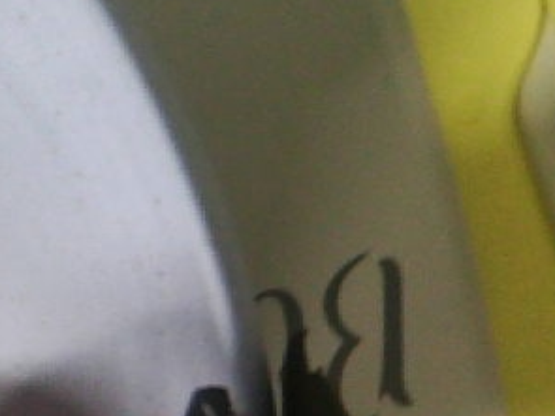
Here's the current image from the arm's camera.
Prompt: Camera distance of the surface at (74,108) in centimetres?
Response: Roughly 12.6 cm.

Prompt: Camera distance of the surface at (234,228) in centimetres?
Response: Roughly 18.3 cm.

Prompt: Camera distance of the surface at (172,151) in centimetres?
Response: Roughly 10.3 cm.

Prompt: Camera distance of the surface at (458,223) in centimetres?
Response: Roughly 16.0 cm.

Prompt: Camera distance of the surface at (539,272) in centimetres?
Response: Roughly 15.0 cm.

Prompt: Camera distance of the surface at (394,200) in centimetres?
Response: Roughly 16.5 cm.

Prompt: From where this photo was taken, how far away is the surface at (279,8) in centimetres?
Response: Roughly 17.5 cm.

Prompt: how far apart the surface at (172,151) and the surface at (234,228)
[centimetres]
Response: Roughly 8.1 cm.

